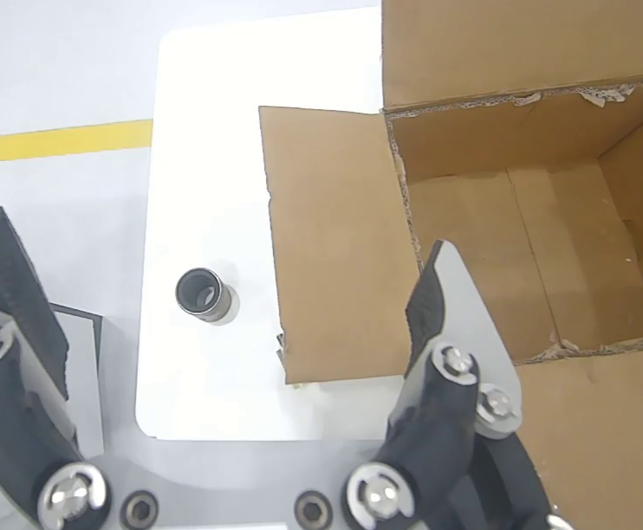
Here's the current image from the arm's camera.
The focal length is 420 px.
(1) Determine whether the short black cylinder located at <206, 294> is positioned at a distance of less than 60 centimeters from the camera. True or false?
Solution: True
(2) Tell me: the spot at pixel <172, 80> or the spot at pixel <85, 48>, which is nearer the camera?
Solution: It's the spot at pixel <172, 80>.
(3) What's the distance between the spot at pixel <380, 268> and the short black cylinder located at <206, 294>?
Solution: It comes to 19.3 centimeters.
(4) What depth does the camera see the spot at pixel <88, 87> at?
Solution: Close to 122.8 centimeters.
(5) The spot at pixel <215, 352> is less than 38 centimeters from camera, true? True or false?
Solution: False
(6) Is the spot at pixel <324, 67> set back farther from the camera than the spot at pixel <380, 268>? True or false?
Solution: True
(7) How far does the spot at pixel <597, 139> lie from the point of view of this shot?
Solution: I'd say 51.5 centimeters.
